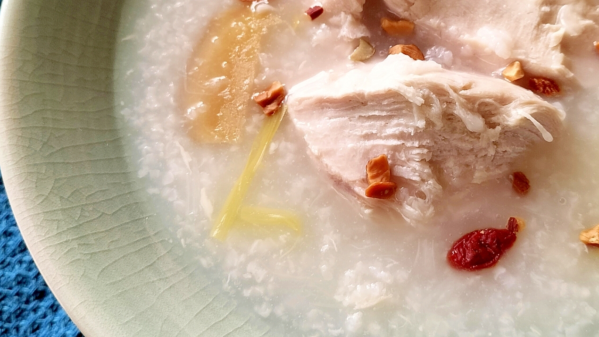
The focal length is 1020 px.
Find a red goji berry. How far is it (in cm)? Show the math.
Position in the image: (482, 246)
Endpoints: (449, 262), (518, 228)
Apparent size = sqrt((518 - 449)**2 + (262 - 228)**2) = 77 px
True size ~ 1.8 cm
Distance = focal length * true size / apparent size = 1020 * 1.8 / 77 = 23.8 cm
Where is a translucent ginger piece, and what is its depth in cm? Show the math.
Position in the image: (224, 73)
Endpoints: (202, 140), (245, 8)
Apparent size = sqrt((245 - 202)**2 + (140 - 8)**2) = 139 px
True size ~ 3.5 cm
Distance = focal length * true size / apparent size = 1020 * 3.5 / 139 = 25.7 cm
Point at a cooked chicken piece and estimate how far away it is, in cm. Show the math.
Position in the image: (417, 127)
Endpoints: (291, 118), (555, 133)
Apparent size = sqrt((555 - 291)**2 + (133 - 118)**2) = 264 px
True size ~ 6.2 cm
Distance = focal length * true size / apparent size = 1020 * 6.2 / 264 = 24.0 cm
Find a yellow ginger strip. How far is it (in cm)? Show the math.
Position in the image: (246, 175)
Endpoints: (216, 238), (282, 105)
Apparent size = sqrt((282 - 216)**2 + (238 - 105)**2) = 148 px
True size ~ 3.5 cm
Distance = focal length * true size / apparent size = 1020 * 3.5 / 148 = 24.1 cm
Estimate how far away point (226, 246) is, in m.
0.24
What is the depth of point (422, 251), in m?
0.24
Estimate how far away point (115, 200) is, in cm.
24.2
